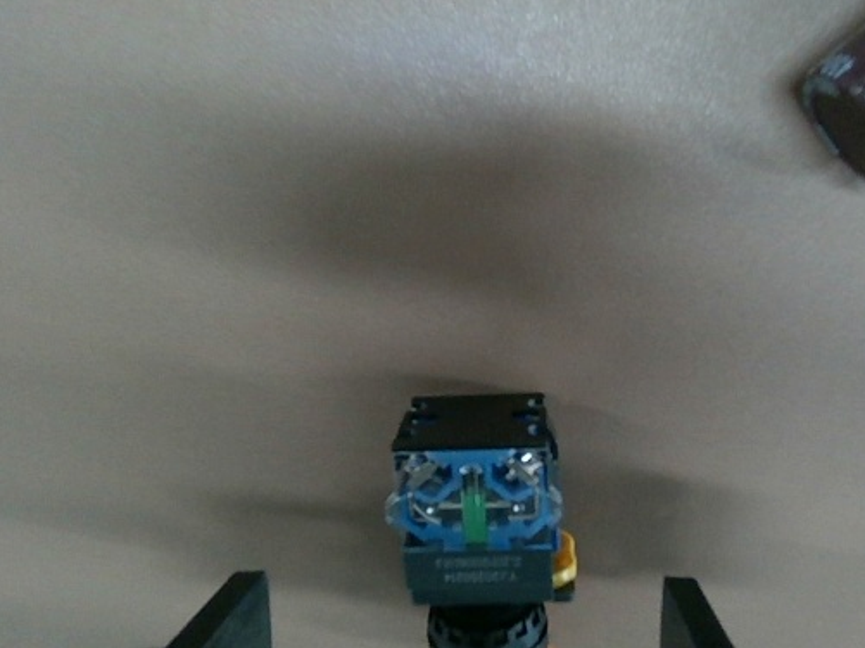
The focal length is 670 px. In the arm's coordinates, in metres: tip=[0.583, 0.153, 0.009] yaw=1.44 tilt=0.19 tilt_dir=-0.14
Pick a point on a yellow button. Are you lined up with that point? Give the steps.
Yellow button: pixel (477, 579)
Going straight down, the gripper lands at: (471, 591)
Offset right in the image ≈ 0.002 m
Offset up in the image ≈ 0.015 m
Image right, in the arm's axes = (cos(yaw), sin(yaw)) = (cos(1.44), sin(1.44)) = (0.130, 0.991)
Image up, in the arm's axes = (-sin(yaw), cos(yaw)) = (-0.991, 0.130)
Move = offset right × image right + offset up × image up = 0.002 × (0.130, 0.991) + 0.015 × (-0.991, 0.130) = (-0.015, 0.004) m
Goal = tip + move = (0.583, 0.153) + (-0.015, 0.004) = (0.568, 0.157) m
Distance to move = √((-0.015)² + 0.004²) = 0.016 m
Lined up (within 0.02 m)? 0.016 < 0.02, so yes
